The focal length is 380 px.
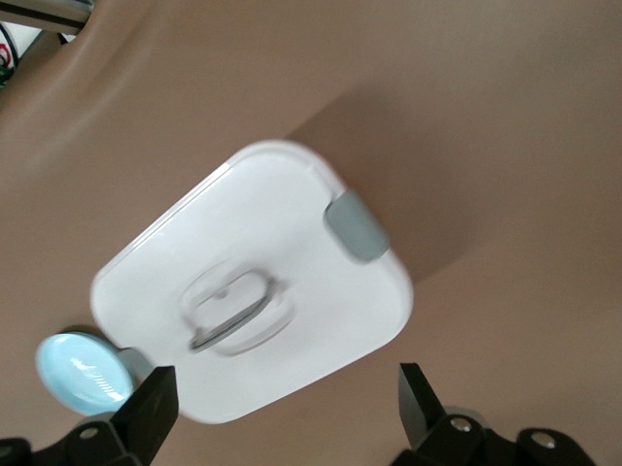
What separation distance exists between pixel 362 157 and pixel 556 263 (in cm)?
28.1

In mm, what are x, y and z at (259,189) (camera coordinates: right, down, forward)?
(-49, -41, 346)

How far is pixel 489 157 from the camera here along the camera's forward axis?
447 millimetres

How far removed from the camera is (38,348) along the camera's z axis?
2.340ft

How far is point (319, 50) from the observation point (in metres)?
0.440

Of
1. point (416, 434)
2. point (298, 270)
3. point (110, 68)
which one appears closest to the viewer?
point (416, 434)

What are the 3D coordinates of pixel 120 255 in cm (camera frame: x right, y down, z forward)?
(-21.0, 2.3, 40.8)

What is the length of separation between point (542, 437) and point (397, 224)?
0.410m

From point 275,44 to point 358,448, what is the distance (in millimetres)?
643

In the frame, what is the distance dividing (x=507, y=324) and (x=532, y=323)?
0.031 metres

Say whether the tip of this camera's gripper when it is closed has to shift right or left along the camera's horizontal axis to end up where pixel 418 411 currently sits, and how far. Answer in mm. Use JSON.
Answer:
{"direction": "right", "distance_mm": 45}

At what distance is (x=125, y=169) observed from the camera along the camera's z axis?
541mm

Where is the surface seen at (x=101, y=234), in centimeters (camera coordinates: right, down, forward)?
(-33.4, 0.0, 59.0)

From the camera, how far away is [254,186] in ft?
1.133

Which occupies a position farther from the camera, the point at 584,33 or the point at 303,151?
the point at 584,33

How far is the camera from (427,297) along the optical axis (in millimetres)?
525

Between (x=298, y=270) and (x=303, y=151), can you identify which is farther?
(x=298, y=270)

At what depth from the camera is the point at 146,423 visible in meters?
0.121

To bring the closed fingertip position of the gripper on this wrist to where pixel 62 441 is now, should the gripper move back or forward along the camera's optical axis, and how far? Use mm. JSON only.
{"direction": "back", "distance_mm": 62}

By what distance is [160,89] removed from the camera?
0.490m

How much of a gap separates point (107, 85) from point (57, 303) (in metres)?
0.402

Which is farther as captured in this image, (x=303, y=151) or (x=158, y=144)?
(x=158, y=144)

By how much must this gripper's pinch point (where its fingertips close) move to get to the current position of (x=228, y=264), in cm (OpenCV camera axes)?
(-7.5, -2.9, 21.8)

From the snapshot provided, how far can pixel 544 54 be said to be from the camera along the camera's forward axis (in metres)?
0.400

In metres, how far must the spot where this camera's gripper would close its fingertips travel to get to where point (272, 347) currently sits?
0.254

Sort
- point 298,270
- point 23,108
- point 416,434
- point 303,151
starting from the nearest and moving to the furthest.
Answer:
point 416,434, point 303,151, point 298,270, point 23,108

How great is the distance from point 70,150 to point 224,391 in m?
0.413
